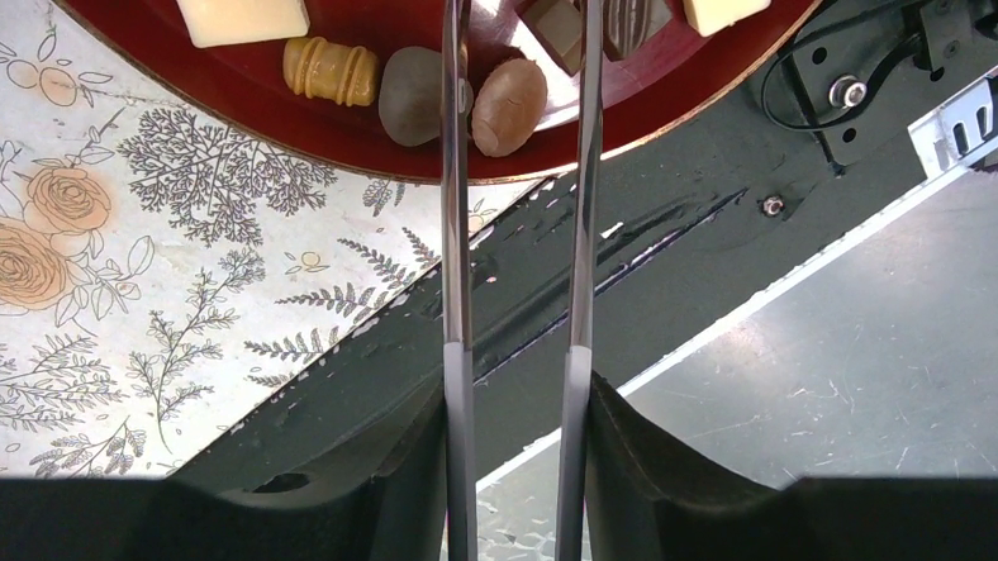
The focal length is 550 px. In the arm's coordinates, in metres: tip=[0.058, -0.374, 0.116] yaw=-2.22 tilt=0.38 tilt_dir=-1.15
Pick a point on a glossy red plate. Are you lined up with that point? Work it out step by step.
Glossy red plate: at (660, 85)
Where the gripper would land: (476, 226)
Error right in the image ≈ 0.074 m
Error up in the image ≈ 0.058 m
Image right, in the arm's axes = (cos(yaw), sin(yaw)) = (cos(-2.22), sin(-2.22)) = (-0.605, -0.797)
Image up, in the arm's axes = (-sin(yaw), cos(yaw)) = (0.797, -0.605)
Move = error right × image right + error up × image up = 0.074 × (-0.605, -0.797) + 0.058 × (0.797, -0.605) = (0.001, -0.094) m
New position = tip + move = (0.058, -0.374) + (0.001, -0.094) = (0.059, -0.468) m
Length of the move = √(0.001² + (-0.094)²) = 0.094 m
Lined up (within 0.02 m)? 0.094 ≥ 0.02, so no
